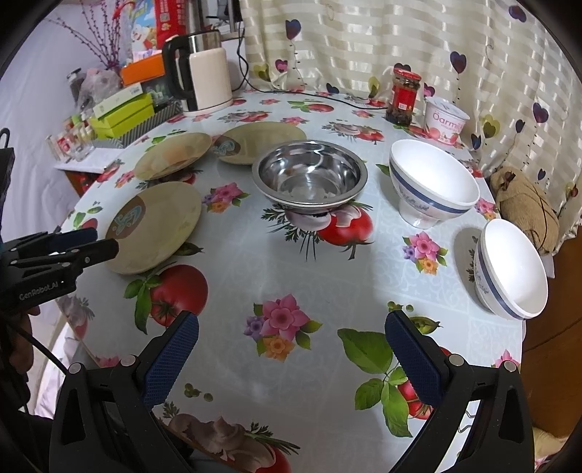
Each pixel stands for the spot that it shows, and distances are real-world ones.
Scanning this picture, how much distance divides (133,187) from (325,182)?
314 millimetres

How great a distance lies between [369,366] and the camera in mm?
151

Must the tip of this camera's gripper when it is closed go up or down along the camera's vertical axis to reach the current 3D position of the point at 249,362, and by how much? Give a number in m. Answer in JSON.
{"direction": "down", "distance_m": 0.054}

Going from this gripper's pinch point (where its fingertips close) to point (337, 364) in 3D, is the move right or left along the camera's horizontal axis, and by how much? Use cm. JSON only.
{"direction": "right", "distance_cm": 3.6}

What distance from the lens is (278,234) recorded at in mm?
231

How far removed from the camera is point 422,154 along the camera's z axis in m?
0.219

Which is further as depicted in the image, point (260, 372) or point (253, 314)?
point (253, 314)

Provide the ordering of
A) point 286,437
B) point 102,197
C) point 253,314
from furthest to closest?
point 102,197 → point 253,314 → point 286,437

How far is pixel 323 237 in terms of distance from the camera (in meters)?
0.228

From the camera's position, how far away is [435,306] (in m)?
0.175

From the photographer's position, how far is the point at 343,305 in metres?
0.184

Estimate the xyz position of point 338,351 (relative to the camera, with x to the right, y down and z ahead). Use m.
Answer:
(0.038, 0.082, 0.161)

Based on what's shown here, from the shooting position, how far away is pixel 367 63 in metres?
0.423

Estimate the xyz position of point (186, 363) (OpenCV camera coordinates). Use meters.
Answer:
(-0.086, 0.096, 0.155)

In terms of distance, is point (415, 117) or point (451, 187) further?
point (415, 117)

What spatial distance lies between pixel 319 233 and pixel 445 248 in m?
0.150

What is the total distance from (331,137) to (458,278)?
30.3 cm

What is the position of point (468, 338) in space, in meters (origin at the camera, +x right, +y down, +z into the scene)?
(0.171, 0.088, 0.152)

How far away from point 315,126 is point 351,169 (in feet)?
0.661

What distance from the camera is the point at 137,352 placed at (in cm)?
15.6

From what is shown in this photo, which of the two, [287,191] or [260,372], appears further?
[287,191]

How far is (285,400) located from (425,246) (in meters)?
0.207

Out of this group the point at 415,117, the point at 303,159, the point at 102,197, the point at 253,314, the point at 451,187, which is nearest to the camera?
the point at 253,314

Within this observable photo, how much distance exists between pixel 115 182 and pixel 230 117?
0.956 ft

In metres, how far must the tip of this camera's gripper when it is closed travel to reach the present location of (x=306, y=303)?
0.060

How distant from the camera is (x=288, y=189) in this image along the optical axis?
271 mm

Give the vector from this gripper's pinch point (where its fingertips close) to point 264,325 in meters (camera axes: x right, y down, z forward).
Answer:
(-0.022, 0.027, 0.047)
